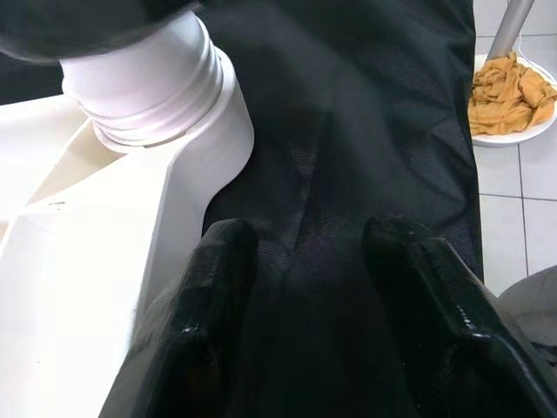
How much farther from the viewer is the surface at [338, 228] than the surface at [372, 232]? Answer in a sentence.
The difference in camera distance, the surface at [338, 228] minus the surface at [372, 232], is 25 mm.
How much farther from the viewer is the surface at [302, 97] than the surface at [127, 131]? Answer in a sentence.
The difference in camera distance, the surface at [302, 97] minus the surface at [127, 131], is 47 mm.
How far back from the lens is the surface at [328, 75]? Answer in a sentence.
Along the camera's viewing axis, the surface at [328, 75] is 156 mm out.
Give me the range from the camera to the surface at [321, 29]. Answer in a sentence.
Relative to the camera, the surface at [321, 29] sits at a depth of 168 mm.
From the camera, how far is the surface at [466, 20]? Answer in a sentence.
The z-distance from the camera to the surface at [466, 20] is 165 mm.
